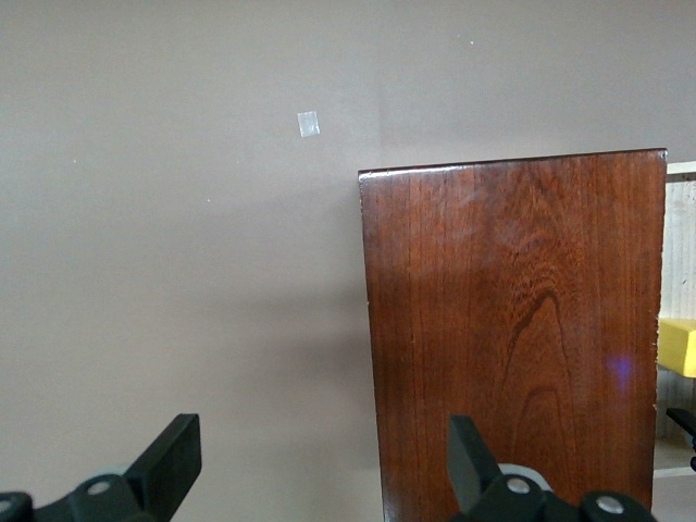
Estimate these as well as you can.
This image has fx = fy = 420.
Query: The yellow block, left or right of the fingertips, and how much? I need it in inches. Reply in plain English.
Result: Should be 13.5 in right.
Query: Given the gripper's current pointing direction, how far ahead of the fingertips is the yellow block? I need it in inches. Reply in plain English.
Result: It's 10.3 in.
